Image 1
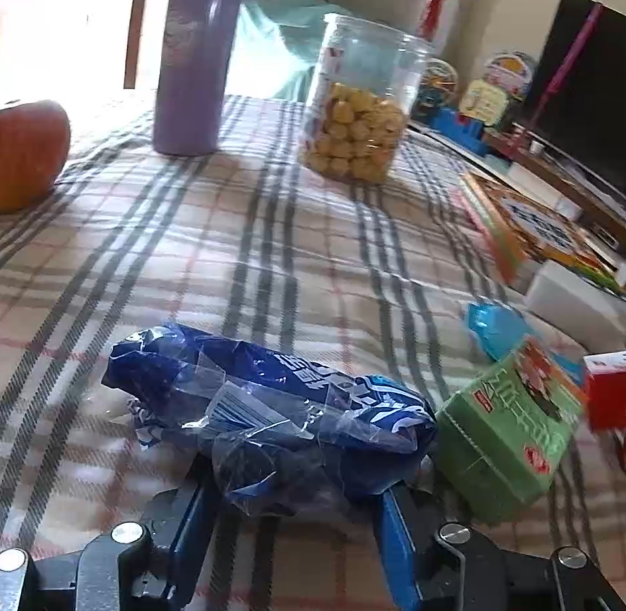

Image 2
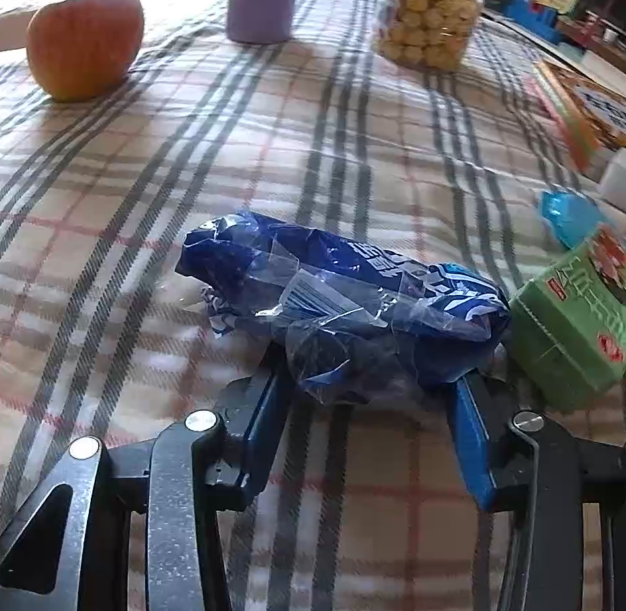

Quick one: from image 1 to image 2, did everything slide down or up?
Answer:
up
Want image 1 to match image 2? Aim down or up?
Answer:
down
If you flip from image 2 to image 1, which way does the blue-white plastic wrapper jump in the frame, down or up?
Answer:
down
